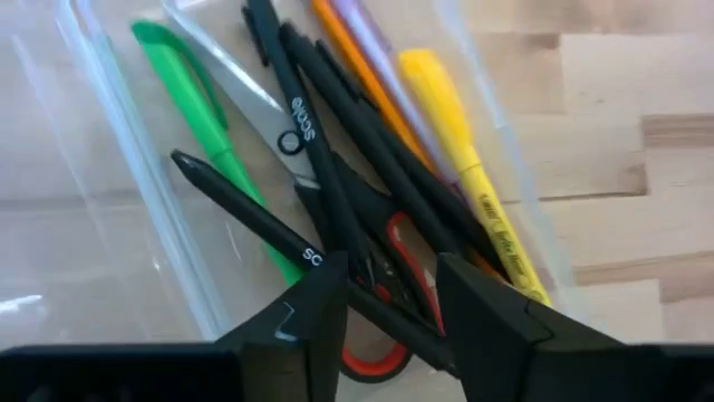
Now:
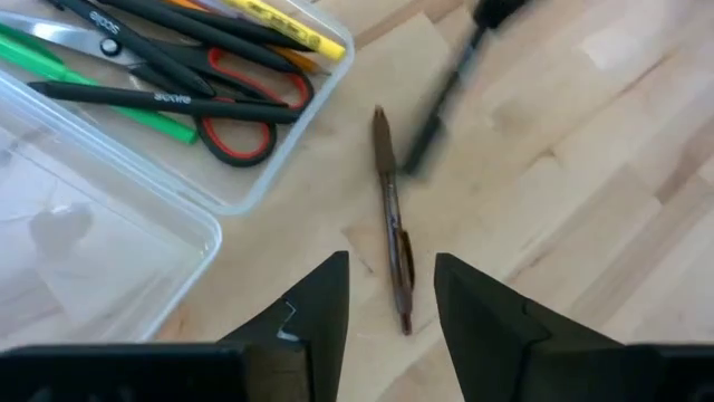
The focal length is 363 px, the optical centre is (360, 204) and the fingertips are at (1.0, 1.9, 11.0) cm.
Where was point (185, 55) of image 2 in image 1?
[364, 198]
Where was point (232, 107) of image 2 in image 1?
[386, 311]
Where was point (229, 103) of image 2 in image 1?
[385, 302]
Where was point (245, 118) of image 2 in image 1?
[391, 334]
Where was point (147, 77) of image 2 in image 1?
[308, 204]
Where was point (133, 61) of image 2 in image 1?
[303, 173]
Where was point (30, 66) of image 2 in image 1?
[191, 120]
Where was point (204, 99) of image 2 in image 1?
[361, 288]
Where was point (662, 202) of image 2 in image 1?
out of view
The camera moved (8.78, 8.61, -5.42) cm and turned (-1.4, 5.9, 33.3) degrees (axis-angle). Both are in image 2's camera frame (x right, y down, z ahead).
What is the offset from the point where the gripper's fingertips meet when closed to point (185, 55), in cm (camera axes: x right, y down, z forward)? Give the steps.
Same point in image 1: (364, 198)
Lens distortion: small
Without the rotation = (364, 198) rotated by (1.4, -5.9, -33.3) degrees = (322, 199)
Shift in y = 199 - 55 = 144 px
Pixels from centre = 199 - 204 = -5 px
Depth = (focal length × move down - pixels from centre × move ahead) / shift = (363 × 8.61 - (-5) × (-5.42)) / 144 = (3125.43 - 27.1) / 144 = 3098.33 / 144 = 21.5 cm
Right of the camera ≈ -10.5 cm
Down from the camera ≈ -9.0 cm
Offset = (right, down, depth) - fingertips = (-10.5, -9.0, 21.5) - (1.0, 1.9, 11.0) = (-11.5, -10.9, 10.5) cm
Would the fingertips close on that exact spot? no
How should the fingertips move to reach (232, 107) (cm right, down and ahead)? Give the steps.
Same point in image 1: (386, 311)
Lens distortion: small
Without the rotation = (386, 311) rotated by (1.4, -5.9, -33.3) degrees = (402, 280)
Shift in y = 280 - 107 = 173 px
Pixels from centre = 280 - 204 = 76 px
Depth = (focal length × move down - pixels from centre × move ahead) / shift = (363 × 8.61 - 76 × (-5.42)) / 173 = (3125.43 - (-411.92)) / 173 = 3537.35 / 173 = 20.4 cm
Right of the camera = (x - centre x) × depth / focal length = (232 - 360) × 20.4 / 363 = -7.2 cm
Down from the camera = (y - centre y) × depth / focal length = (107 - 204) × 20.4 / 363 = -5.5 cm
Offset = (right, down, depth) - fingertips = (-7.2, -5.5, 20.4) - (1.0, 1.9, 11.0) = (-8.2, -7.4, 9.4) cm
Would the fingertips close on that exact spot? no
